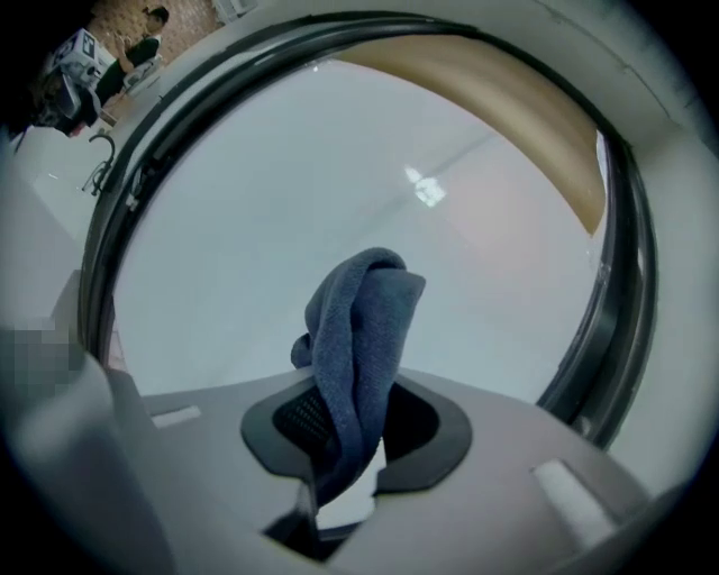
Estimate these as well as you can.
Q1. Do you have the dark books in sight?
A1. No

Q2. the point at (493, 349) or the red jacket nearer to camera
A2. Red jacket not visible

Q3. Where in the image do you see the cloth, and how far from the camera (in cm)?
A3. (363, 325), 7.5 cm

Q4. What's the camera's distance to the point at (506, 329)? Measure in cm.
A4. About 13.8 cm

